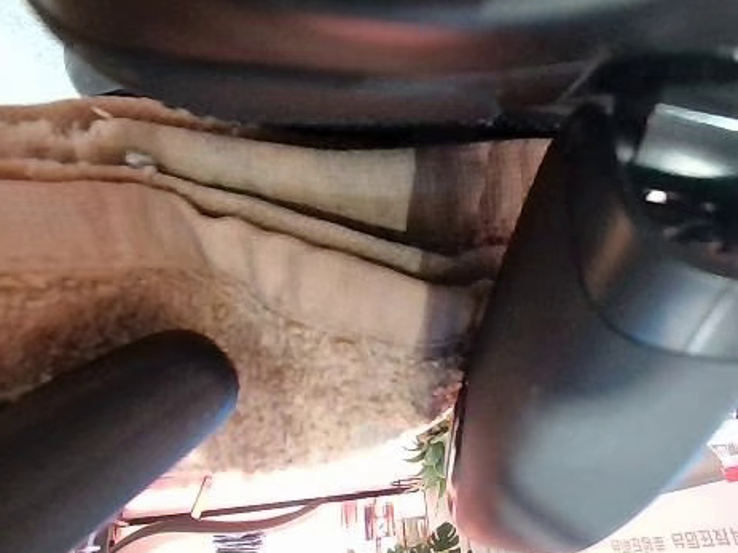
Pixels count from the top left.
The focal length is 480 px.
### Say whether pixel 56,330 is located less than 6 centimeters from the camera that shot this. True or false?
false

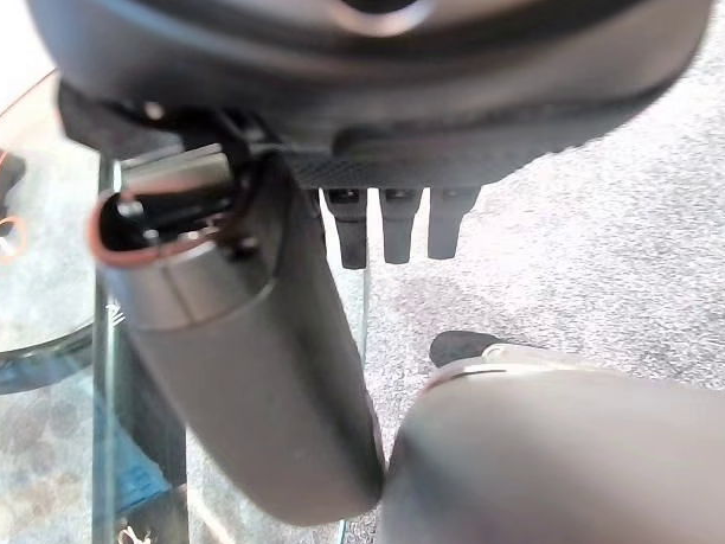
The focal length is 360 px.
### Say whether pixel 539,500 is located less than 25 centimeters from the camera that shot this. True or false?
true

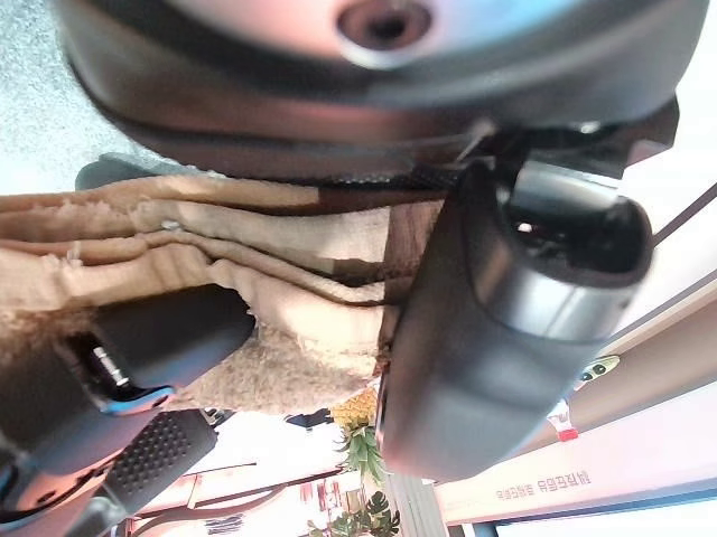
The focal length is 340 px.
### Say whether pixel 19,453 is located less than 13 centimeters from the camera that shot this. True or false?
true

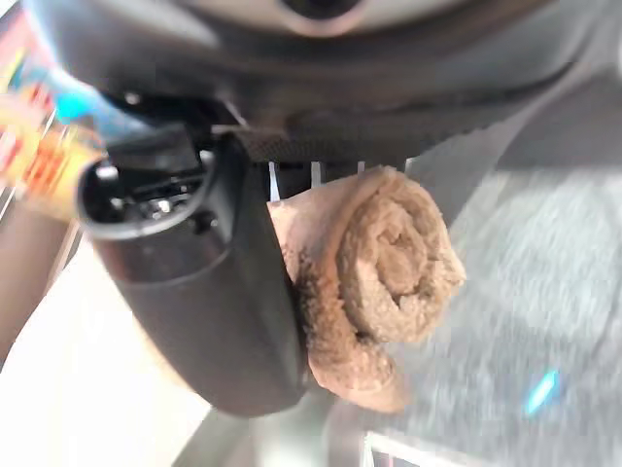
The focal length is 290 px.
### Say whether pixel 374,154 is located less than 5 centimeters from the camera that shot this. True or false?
false

